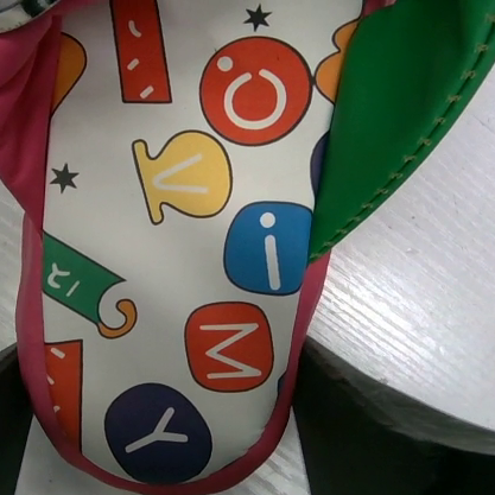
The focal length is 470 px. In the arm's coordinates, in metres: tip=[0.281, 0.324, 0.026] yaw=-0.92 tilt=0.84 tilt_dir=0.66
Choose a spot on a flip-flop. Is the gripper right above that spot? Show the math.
Flip-flop: at (166, 190)
Where the gripper would land: (164, 348)
Gap right in the picture ≈ 0.002 m
Gap up in the picture ≈ 0.042 m
Picture right, in the arm's axes = (cos(yaw), sin(yaw)) = (cos(-0.92), sin(-0.92)) = (0.606, -0.796)
Picture up, in the arm's axes = (-sin(yaw), cos(yaw)) = (0.796, 0.606)
Move = gap right · picture right + gap up · picture up = 0.002 · (0.606, -0.796) + 0.042 · (0.796, 0.606) = (0.035, 0.024) m
Goal = tip + move = (0.281, 0.324) + (0.035, 0.024) = (0.316, 0.348) m
Length of the move = √(0.035² + 0.024²) = 0.042 m
Lined up (within 0.02 m)? 0.042 ≥ 0.02, so no
